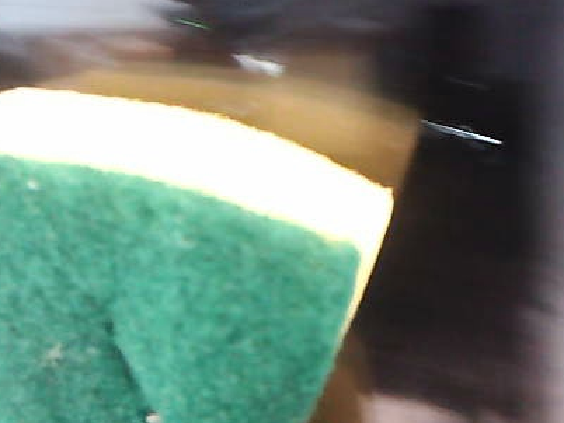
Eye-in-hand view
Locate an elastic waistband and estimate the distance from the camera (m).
I can't answer that: there isn't an elastic waistband in the photo.
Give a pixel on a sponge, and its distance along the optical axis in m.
(135, 301), 0.095 metres
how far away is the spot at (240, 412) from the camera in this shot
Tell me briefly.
0.092 metres from the camera.
